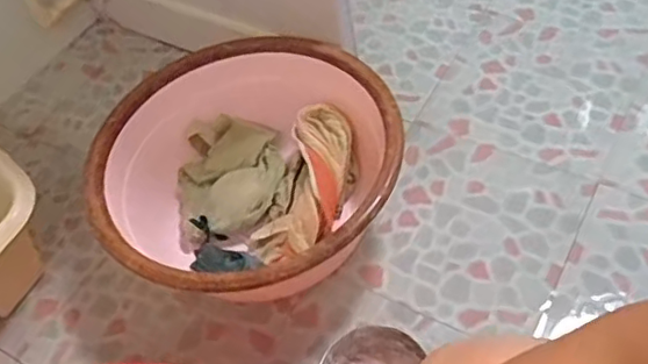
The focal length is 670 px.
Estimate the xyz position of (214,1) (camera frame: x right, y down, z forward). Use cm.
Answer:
(-19.7, -32.4, 120.5)

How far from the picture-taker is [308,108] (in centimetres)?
98.7

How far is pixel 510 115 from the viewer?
103.9 centimetres

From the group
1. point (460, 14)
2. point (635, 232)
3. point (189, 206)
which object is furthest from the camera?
point (460, 14)

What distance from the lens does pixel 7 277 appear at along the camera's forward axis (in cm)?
93.9

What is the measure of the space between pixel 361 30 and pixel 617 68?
433mm

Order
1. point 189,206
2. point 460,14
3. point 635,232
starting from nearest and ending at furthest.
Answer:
point 635,232
point 189,206
point 460,14

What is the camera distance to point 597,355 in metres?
0.283

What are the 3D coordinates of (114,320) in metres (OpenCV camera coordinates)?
(-0.278, 0.184, 0.912)

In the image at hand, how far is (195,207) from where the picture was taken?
3.198ft

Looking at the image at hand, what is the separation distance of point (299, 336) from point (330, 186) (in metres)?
0.199

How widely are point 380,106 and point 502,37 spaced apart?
38.6 cm

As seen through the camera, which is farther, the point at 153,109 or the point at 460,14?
the point at 460,14

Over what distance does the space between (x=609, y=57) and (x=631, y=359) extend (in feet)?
2.963

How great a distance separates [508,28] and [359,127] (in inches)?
15.44

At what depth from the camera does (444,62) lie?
1.123 m

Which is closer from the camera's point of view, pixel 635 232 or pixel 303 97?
pixel 635 232

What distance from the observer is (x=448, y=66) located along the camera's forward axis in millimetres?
1114

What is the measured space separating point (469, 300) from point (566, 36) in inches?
20.70

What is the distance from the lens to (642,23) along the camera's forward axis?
44.04 inches

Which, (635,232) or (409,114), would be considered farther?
(409,114)

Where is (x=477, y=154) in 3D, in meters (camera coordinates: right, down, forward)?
(0.231, -0.042, 0.997)

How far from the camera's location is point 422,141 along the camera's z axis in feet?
3.423
